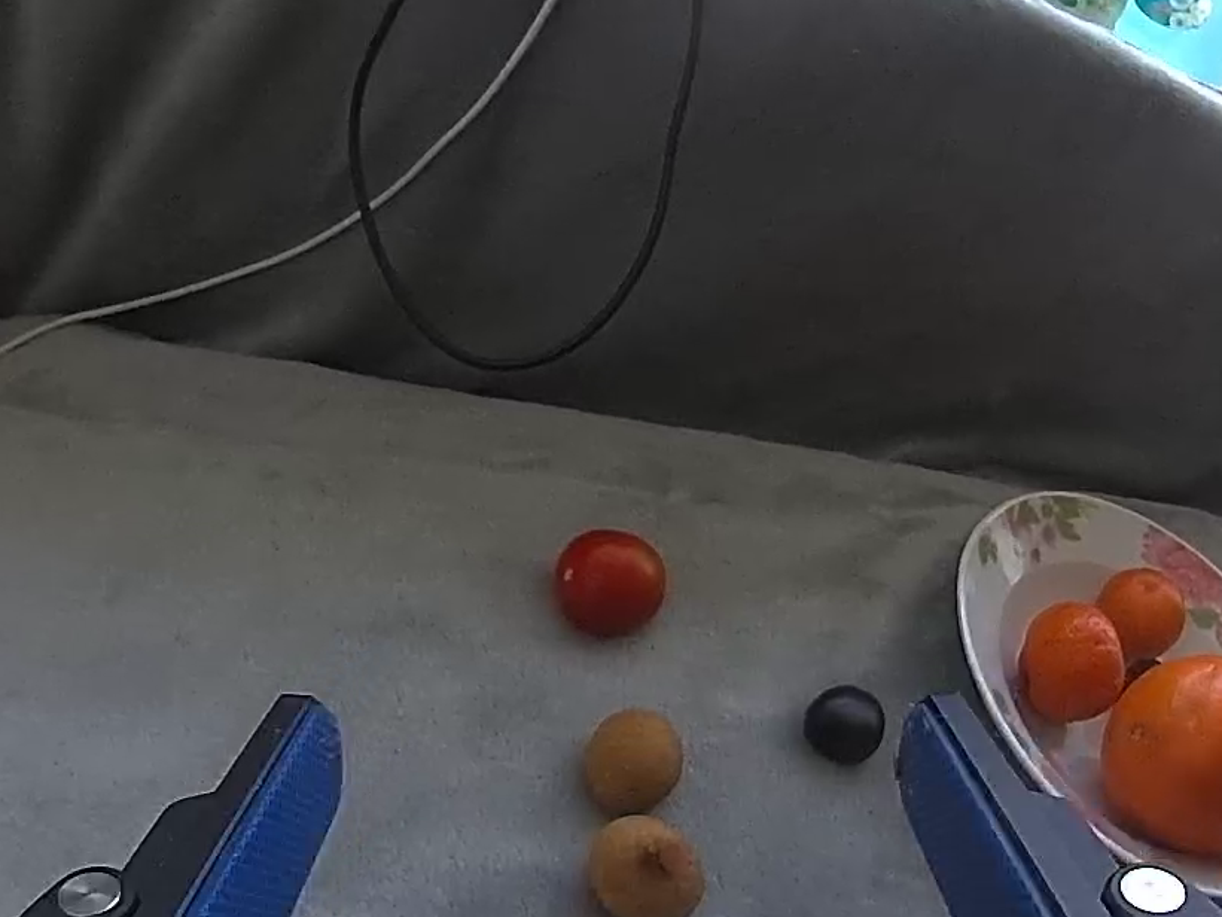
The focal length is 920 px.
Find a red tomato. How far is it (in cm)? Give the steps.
Location: (609, 573)
Endpoints: (555, 583), (666, 583)
Size in pixels = 666 - 555 = 111 px
Real size ≈ 3.2 cm
Depth = focal length * real size / size in pixels = 920 * 3.2 / 111 = 26.5 cm
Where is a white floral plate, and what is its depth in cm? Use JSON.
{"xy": [1048, 545], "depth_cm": 32.6}
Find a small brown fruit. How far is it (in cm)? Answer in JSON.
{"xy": [642, 868], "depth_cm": 19.4}
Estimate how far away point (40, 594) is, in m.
0.217
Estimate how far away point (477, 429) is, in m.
0.319
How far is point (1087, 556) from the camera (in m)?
0.331
